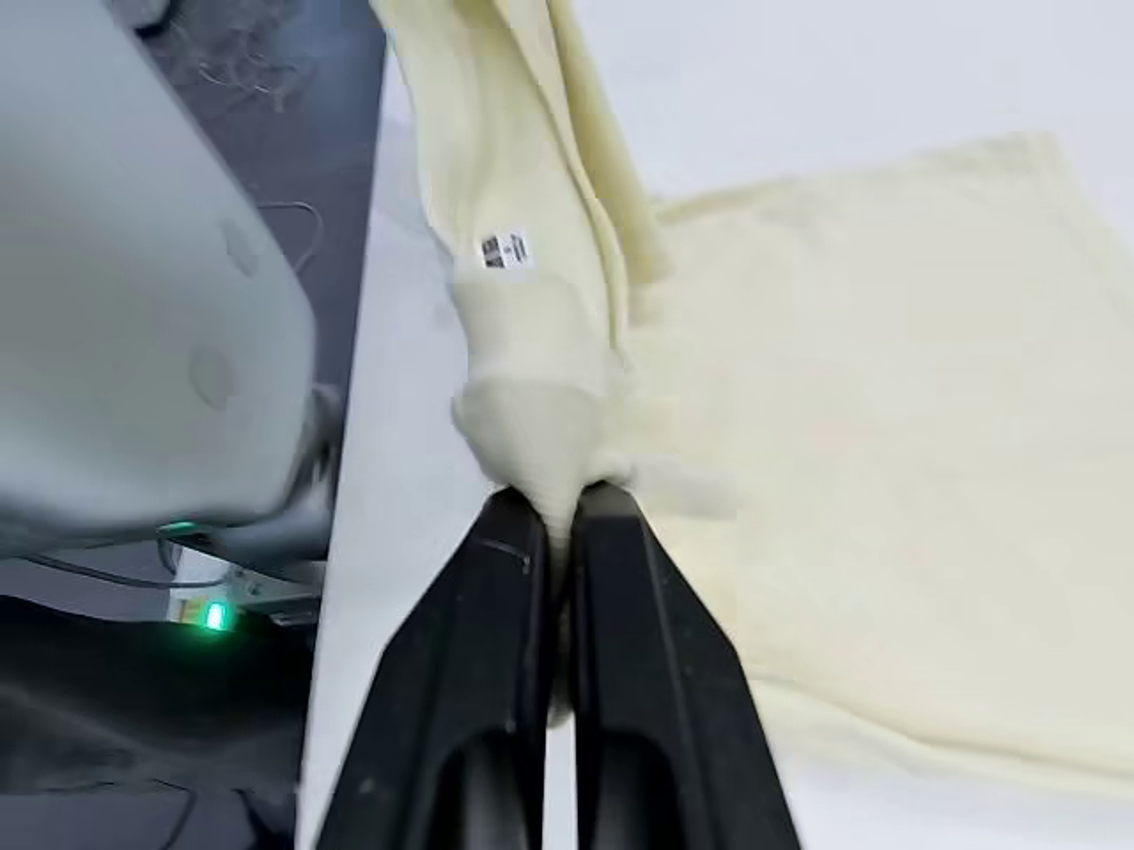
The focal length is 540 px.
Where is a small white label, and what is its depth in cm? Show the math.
Pixel: (502, 248)
Opposite edges: (480, 252), (528, 247)
Size in pixels = √((528 - 480)² + (252 - 247)²) = 48 px
Actual size ≈ 1.2 cm
Distance = focal length × actual size / size in pixels = 540 × 1.2 / 48 = 13.5 cm
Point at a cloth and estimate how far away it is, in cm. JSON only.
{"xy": [876, 512], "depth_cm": 22.6}
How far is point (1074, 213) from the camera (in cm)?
27.6
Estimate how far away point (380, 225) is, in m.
0.356
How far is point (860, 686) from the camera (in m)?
0.198
